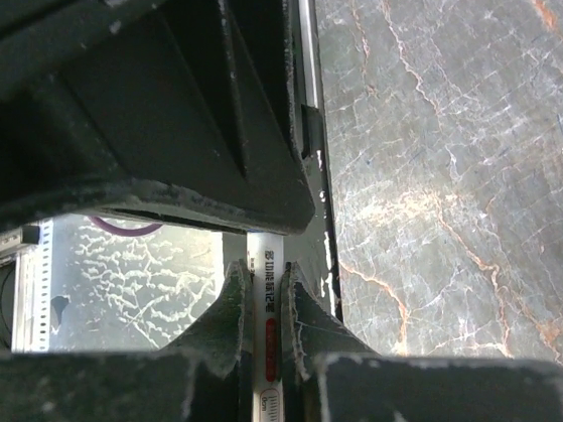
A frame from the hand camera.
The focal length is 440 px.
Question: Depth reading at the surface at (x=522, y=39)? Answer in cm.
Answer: 28.1

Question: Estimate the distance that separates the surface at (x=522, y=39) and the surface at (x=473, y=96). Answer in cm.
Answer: 4.3

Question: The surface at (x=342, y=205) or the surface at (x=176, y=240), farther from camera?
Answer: surface at (x=176, y=240)

